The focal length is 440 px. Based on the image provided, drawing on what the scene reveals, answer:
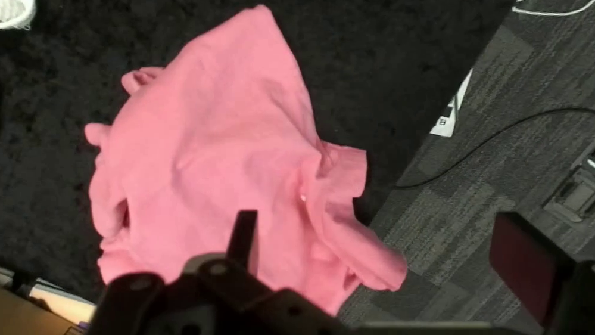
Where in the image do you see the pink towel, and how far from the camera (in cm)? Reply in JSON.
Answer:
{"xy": [226, 145], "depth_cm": 28.0}

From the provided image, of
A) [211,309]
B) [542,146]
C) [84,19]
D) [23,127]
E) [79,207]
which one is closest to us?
[211,309]

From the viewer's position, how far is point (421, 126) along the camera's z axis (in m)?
0.330

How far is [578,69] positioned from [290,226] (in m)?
1.210

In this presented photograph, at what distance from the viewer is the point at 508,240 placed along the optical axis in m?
0.149

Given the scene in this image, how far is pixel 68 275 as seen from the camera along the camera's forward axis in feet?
1.324

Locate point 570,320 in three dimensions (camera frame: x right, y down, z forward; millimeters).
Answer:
(55, 31, 88)

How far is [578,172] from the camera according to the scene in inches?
51.43

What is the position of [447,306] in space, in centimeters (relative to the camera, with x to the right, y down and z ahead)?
(51.8, 48.0, 151.3)

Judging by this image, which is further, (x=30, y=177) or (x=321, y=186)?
(x=30, y=177)

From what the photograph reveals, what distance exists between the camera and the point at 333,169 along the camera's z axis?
31.7 centimetres

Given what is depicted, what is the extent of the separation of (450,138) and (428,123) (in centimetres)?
103.2

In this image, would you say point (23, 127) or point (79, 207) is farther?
point (79, 207)

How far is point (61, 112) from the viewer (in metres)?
0.349

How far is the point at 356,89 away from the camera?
323 mm

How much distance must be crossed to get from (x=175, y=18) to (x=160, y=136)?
9.9 centimetres

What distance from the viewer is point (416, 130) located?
0.331 metres

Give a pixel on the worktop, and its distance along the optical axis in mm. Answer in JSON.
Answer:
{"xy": [388, 38], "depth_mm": 310}

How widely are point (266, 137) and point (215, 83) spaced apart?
48 millimetres

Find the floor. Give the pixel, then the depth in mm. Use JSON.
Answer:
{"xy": [452, 241], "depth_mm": 1418}
